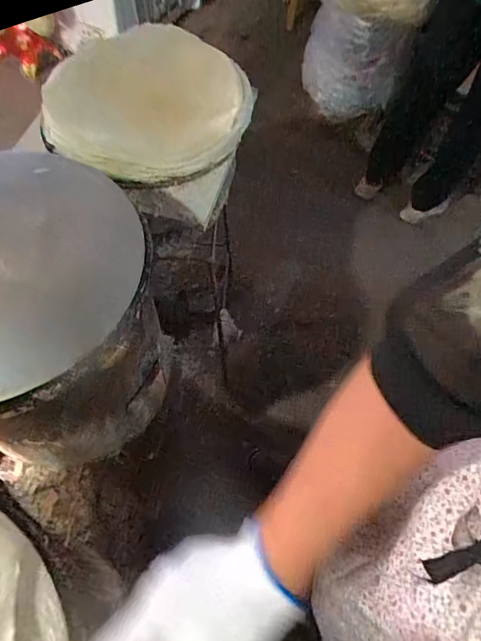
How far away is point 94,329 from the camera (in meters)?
0.512

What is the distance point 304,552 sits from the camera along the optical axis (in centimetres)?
31.1

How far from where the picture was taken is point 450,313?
0.295m

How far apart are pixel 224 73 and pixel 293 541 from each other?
875mm

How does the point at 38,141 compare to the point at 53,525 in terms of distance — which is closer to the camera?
the point at 53,525

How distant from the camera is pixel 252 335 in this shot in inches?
64.24

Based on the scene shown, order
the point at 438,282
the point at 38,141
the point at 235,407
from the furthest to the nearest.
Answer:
1. the point at 235,407
2. the point at 38,141
3. the point at 438,282

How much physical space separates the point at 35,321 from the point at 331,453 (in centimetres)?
37.8

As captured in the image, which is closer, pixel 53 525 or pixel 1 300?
pixel 1 300

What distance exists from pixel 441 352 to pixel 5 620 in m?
0.395

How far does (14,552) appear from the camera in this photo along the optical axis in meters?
0.394

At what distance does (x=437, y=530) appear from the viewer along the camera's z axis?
17.49 inches

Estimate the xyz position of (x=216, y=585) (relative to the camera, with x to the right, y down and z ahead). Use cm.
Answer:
(-1.7, 18.6, 31.6)

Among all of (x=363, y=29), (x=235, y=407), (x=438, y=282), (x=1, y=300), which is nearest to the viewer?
(x=438, y=282)

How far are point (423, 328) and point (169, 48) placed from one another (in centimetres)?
84.9

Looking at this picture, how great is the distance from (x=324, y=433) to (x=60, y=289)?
0.365m

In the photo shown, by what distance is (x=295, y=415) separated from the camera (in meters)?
1.428

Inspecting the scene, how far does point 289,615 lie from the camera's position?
0.301 m

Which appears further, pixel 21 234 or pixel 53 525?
pixel 53 525

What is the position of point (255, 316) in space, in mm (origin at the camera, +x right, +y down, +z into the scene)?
(54, -15, 1620)

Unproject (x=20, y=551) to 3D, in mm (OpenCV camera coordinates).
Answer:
(-194, 203, 397)

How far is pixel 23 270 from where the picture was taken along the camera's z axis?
553mm

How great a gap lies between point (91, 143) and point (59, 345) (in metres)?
0.446
